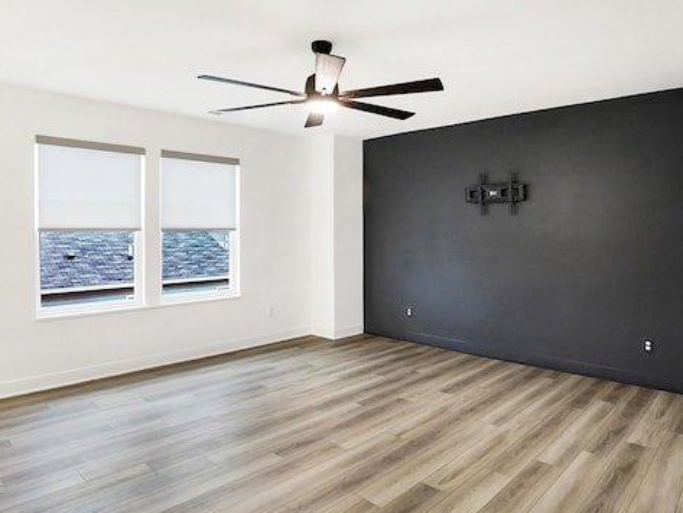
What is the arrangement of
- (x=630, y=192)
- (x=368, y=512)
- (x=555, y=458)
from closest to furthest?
1. (x=368, y=512)
2. (x=555, y=458)
3. (x=630, y=192)

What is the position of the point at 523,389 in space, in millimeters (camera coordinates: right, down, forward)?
(1636, 1189, 4164)

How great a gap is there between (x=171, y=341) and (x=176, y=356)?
172mm

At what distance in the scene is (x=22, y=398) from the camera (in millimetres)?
4338

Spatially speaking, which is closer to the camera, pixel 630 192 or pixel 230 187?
pixel 630 192

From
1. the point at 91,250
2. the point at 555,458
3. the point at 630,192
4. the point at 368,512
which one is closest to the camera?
the point at 368,512

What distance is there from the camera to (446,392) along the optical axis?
4173 millimetres

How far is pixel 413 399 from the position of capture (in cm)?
402

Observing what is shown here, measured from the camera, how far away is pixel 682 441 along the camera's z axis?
3.02 meters

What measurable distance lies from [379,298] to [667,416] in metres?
3.67

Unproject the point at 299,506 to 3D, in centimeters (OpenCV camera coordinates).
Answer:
(-21, 129, 251)

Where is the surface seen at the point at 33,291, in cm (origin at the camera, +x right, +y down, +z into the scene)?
(-272, 30, 453)

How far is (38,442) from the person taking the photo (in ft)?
11.1

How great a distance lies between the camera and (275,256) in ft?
20.3

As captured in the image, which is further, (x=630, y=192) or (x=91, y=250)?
(x=91, y=250)

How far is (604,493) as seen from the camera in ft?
8.13

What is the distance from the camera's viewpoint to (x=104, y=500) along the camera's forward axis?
2.63m

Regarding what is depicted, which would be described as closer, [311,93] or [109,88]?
[311,93]

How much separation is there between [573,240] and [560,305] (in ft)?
2.19

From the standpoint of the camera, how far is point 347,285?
6427 millimetres

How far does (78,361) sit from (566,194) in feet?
16.3

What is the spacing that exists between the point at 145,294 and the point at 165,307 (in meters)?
0.25

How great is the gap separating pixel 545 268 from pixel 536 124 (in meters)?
1.49
